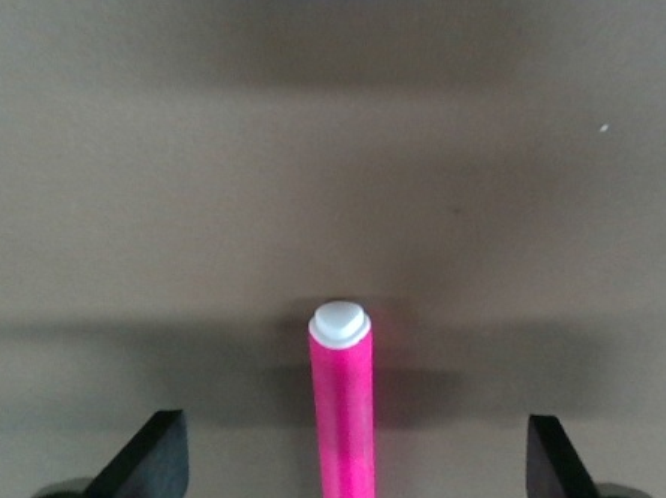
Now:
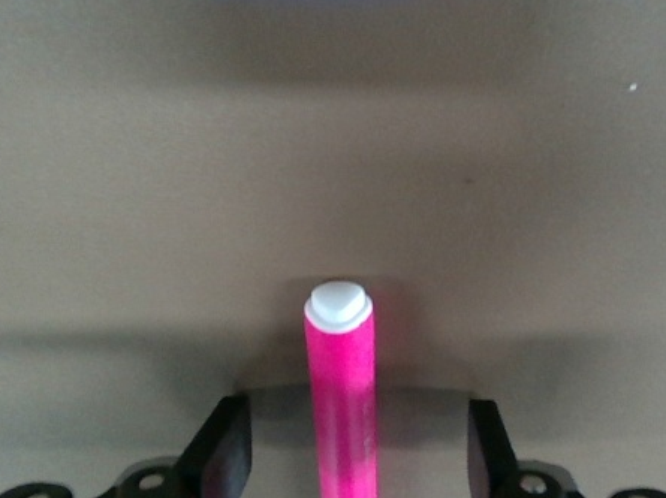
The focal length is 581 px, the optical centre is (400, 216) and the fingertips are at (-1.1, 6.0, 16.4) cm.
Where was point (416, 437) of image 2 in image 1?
[415, 427]
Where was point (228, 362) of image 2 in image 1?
[224, 351]
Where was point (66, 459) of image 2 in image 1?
[56, 444]
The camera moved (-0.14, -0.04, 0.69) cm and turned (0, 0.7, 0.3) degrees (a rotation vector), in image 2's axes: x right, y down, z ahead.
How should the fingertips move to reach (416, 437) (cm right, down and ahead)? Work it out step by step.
Match in image 1: (415, 427)
Lens distortion: small
Corrected for the turn = (415, 427) rotated by (0, -0.7, -0.3) degrees = (409, 427)
Disparity in y = 427 - 437 = -10 px
Pixels from centre = 427 - 216 = 211 px
Depth = (focal length * move down - pixels from centre * move ahead) / disparity = (581 * (-0.04) - 211 * 0.69) / (-10) = (-23.24 - 145.59) / (-10) = -168.83 / (-10) = 16.9 cm
Right of the camera = (x - centre x) * depth / focal length = (416 - 400) * 16.9 / 581 = 0.5 cm
Down from the camera = (y - centre y) * depth / focal length = (437 - 216) * 16.9 / 581 = 6.4 cm
From the fingertips = (right, down, depth) - fingertips = (0.5, 6.4, 16.9) - (-1.1, 6.0, 16.4) = (1.6, 0.4, 0.5) cm
Would closing now pinch that exact spot? yes
